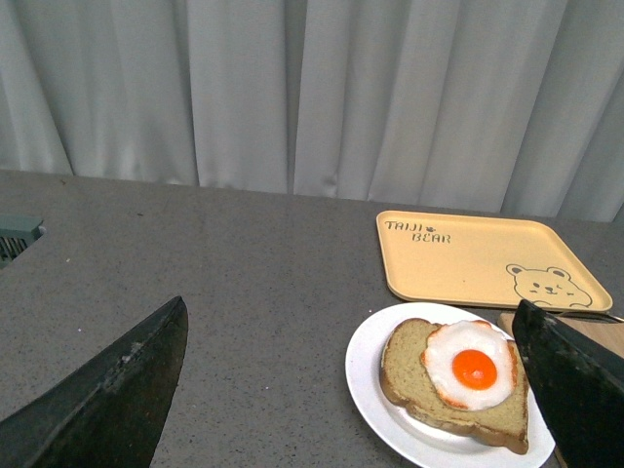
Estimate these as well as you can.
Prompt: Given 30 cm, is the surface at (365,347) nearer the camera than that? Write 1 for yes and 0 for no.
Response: 0

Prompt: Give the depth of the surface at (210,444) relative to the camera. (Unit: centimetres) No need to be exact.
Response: About 34 cm from the camera.

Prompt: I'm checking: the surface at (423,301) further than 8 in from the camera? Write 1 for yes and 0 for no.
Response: 1

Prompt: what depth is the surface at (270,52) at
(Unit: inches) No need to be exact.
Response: It's 24 in away.

